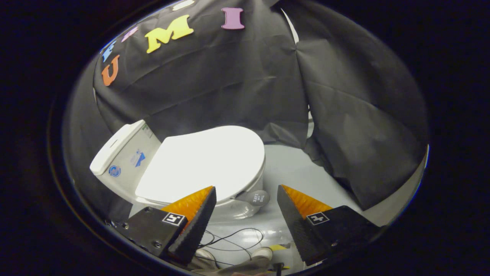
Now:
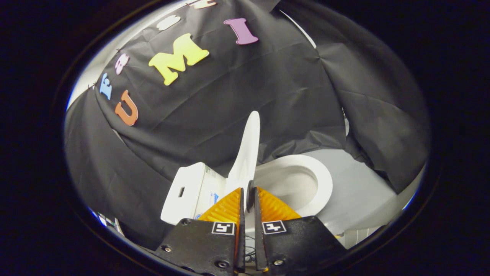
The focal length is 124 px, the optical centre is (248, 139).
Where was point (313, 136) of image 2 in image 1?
[272, 128]
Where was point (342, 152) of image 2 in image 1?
[299, 151]
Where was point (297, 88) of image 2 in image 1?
[264, 75]
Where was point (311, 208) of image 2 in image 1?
[228, 192]
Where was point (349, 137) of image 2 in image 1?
[311, 139]
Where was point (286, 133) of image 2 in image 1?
[243, 120]
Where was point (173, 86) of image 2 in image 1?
[152, 54]
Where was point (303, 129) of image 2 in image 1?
[263, 120]
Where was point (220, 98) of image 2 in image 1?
[187, 71]
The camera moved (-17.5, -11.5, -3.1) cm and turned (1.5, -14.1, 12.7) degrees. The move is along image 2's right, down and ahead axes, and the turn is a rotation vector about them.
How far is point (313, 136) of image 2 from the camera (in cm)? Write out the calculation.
Match in image 1: (272, 128)
Lens distortion: too large to triangulate
Estimated depth: about 106.5 cm
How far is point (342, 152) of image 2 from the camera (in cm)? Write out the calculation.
Match in image 1: (299, 151)
Lens distortion: too large to triangulate
Estimated depth: about 87.6 cm
